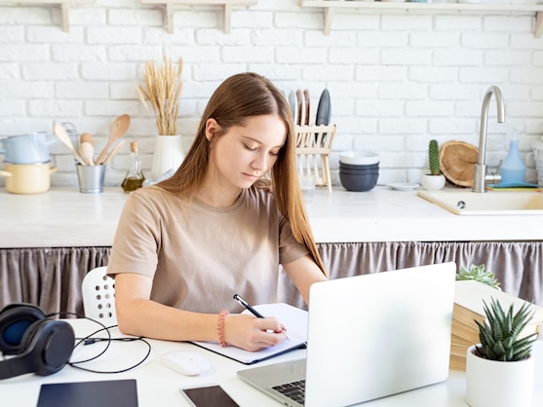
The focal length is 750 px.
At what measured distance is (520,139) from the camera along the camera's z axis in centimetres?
357

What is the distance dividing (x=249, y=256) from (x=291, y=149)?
0.31 m

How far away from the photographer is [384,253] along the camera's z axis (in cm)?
284

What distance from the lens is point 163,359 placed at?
1494 mm

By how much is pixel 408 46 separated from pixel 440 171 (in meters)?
0.60

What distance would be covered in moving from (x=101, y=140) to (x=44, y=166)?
0.95 feet

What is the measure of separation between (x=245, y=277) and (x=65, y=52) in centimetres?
174

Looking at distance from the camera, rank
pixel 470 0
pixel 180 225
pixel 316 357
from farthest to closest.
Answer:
1. pixel 470 0
2. pixel 180 225
3. pixel 316 357

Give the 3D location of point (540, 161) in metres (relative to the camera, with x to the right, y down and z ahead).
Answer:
(1.27, -0.20, 3.51)

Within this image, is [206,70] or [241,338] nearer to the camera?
[241,338]

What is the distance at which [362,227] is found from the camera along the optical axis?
280cm

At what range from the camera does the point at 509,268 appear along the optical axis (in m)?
2.88

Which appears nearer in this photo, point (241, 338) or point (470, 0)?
point (241, 338)

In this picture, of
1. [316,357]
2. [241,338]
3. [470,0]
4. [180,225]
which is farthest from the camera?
[470,0]

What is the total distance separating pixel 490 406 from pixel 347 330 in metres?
0.28

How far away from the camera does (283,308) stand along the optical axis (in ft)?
5.95

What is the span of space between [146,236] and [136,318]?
25 cm

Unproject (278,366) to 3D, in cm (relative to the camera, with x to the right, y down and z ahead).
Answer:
(1, 32, 147)

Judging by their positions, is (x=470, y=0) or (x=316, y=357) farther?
(x=470, y=0)

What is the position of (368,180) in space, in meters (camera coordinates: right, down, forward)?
(0.43, -0.10, 3.30)

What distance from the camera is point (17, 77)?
3.23 metres

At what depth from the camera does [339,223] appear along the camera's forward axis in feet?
9.12

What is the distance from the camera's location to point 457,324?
151 cm
